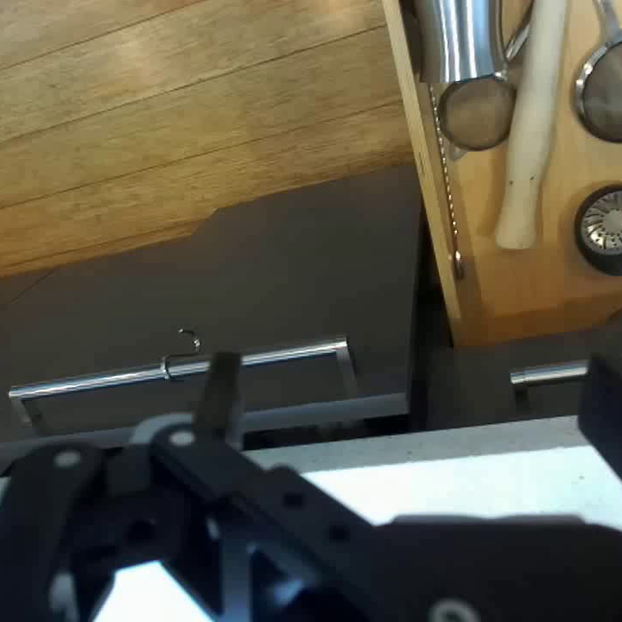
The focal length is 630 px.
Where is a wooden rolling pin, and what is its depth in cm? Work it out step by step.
Position in the image: (535, 129)
Endpoints: (512, 120), (554, 127)
Span in pixels = √((554 - 512)² + (127 - 120)²) = 43 px
Actual span ≈ 3.8 cm
Depth = focal length · actual span / span in pixels = 630 · 3.8 / 43 = 55.7 cm
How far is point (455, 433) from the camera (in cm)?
46.5
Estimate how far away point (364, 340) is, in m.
0.56
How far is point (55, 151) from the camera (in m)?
1.16
